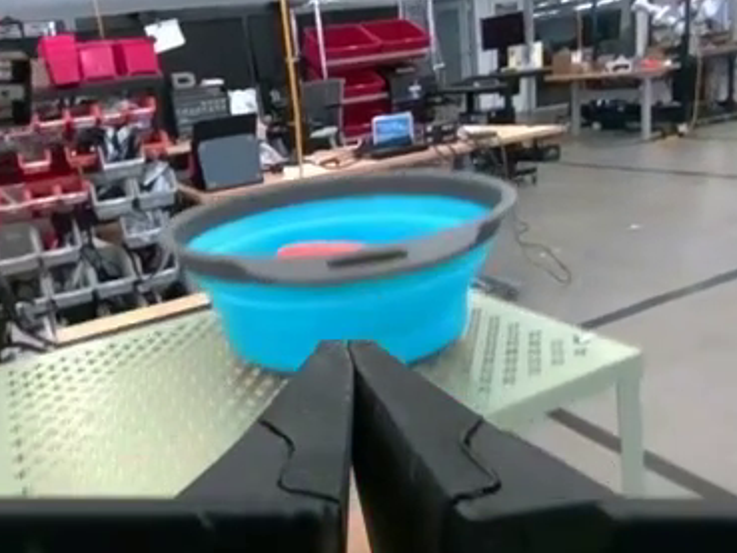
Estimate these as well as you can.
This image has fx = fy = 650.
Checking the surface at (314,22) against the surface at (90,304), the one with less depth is the surface at (90,304).
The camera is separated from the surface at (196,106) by 4.4 m.
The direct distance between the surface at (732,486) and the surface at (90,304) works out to 2.0 m.
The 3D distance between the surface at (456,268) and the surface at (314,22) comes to 5.0 m.
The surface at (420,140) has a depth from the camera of 2.9 m.
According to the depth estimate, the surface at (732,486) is 1.8 m from the camera.
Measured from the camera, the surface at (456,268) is 0.3 m away.
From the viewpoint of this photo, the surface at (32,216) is 2.2 m away.
